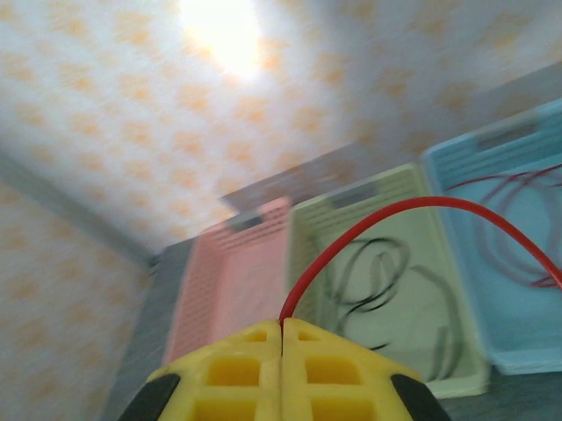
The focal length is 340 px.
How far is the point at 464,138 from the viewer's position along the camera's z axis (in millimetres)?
461

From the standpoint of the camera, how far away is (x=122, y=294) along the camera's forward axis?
0.829m

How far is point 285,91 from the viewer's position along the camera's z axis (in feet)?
1.733

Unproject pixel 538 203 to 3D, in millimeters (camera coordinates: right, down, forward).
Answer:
(325, -5, 435)

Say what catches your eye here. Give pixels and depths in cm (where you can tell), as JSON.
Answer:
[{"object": "red cable", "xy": [386, 211]}, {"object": "blue basket", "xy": [518, 325], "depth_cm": 36.8}]

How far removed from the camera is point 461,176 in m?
0.503

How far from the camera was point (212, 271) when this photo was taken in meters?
0.660

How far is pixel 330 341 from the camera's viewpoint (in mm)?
77

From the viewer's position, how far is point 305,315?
1.573 ft

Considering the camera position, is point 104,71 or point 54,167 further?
point 54,167

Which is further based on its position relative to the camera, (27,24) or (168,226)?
(168,226)

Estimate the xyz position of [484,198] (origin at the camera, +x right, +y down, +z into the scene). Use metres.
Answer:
(0.281, -0.013, 0.480)

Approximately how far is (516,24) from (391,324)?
41.4 cm

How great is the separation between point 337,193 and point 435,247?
15.9cm

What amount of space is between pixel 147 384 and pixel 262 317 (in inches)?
20.75

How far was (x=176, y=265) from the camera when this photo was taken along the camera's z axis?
0.801m

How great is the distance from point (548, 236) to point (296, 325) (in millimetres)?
447

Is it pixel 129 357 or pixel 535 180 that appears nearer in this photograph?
pixel 535 180
